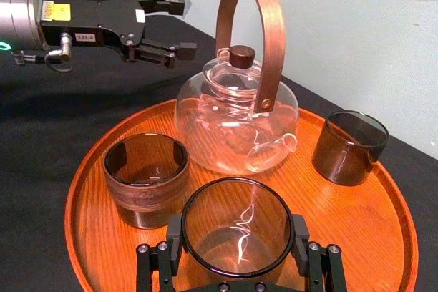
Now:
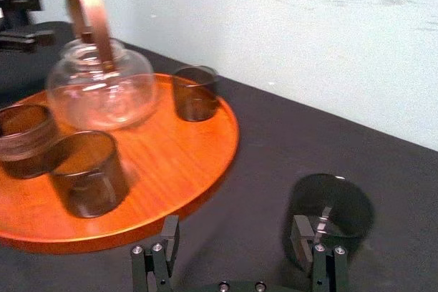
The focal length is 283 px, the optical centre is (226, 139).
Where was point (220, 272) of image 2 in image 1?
out of view
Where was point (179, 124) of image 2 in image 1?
[321, 183]
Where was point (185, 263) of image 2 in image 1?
out of view
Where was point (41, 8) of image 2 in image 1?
[182, 13]
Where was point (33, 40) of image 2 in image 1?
[175, 53]
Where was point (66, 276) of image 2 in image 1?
out of view
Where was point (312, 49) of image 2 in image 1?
out of view
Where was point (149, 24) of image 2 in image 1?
hidden
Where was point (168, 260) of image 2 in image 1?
on the gripper
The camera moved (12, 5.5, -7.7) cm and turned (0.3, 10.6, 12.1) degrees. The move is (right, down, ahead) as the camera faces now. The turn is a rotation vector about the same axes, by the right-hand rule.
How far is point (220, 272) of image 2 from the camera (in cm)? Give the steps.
In image 1: out of view, so can't triangulate
Depth by eye ≈ 23.6 cm
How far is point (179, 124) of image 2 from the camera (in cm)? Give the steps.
In image 1: (321, 183)
Lens distortion: small
Corrected for the turn = (321, 183) rotated by (-0.3, -10.6, -12.1) degrees = (273, 168)
Parallax in x = 273 - 179 = 94 px
Pixels from centre = 273 - 226 = 47 px
Depth = (focal length * move right - pixels from centre * move ahead) / parallax = (283 * 12 - 47 * (-7.7)) / 94 = (3396 - (-361.9)) / 94 = 3757.9 / 94 = 40.0 cm
